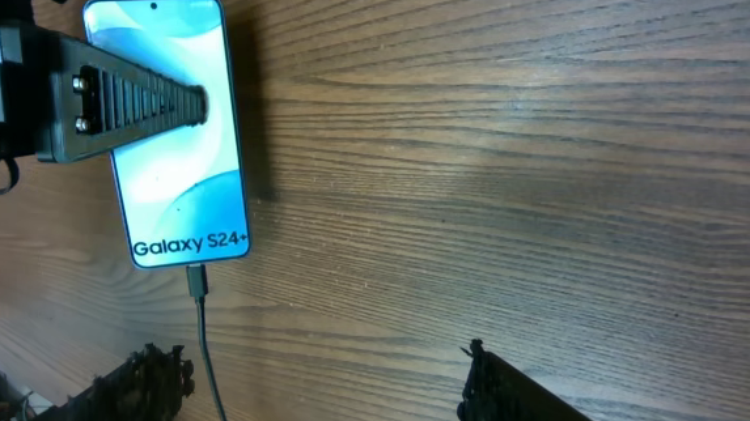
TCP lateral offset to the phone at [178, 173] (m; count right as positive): -0.091
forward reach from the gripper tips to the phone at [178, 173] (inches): 6.7
